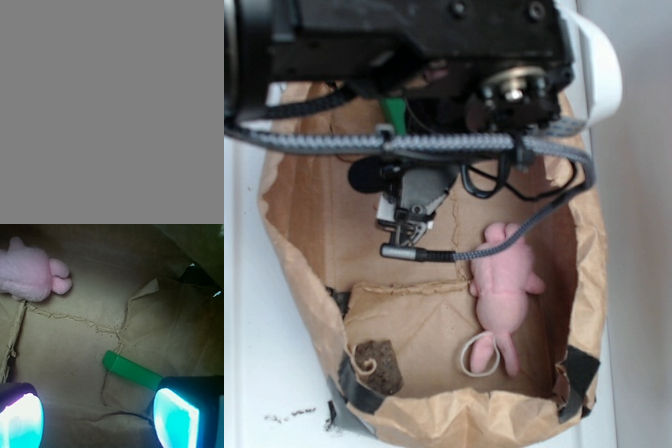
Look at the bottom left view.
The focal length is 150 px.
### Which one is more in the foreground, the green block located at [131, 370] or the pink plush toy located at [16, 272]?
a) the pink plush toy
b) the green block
a)

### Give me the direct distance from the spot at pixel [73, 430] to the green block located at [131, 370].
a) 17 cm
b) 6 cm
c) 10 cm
c)

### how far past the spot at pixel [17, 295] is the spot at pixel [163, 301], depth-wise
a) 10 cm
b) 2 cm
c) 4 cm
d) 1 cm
c)

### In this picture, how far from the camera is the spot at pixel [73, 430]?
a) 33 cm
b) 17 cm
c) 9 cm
b)

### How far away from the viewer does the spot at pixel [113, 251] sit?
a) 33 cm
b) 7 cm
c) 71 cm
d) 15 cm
d)

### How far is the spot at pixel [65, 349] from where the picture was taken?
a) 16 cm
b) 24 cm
a)

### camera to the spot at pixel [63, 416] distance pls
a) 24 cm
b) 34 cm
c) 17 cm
c)

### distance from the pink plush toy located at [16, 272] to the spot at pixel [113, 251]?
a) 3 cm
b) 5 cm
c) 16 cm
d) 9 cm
d)

